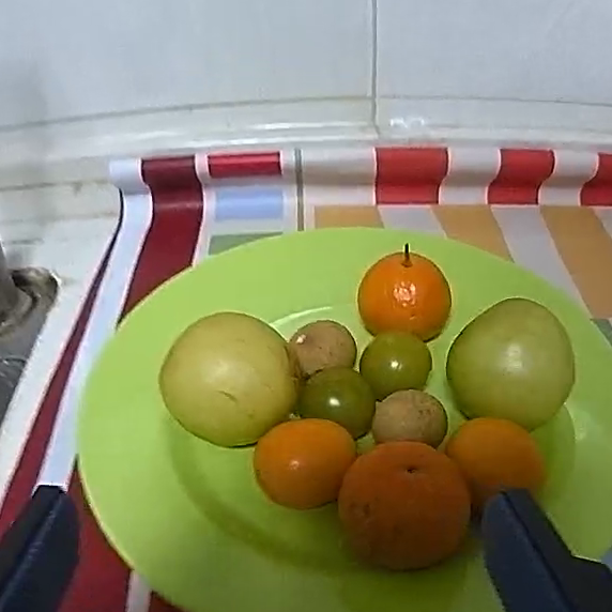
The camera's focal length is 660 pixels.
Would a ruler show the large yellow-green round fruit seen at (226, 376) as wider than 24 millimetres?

yes

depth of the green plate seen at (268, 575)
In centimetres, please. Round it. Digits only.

20

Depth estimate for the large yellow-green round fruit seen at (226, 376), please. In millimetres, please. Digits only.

226

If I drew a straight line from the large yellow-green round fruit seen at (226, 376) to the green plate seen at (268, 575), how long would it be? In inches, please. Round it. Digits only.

3

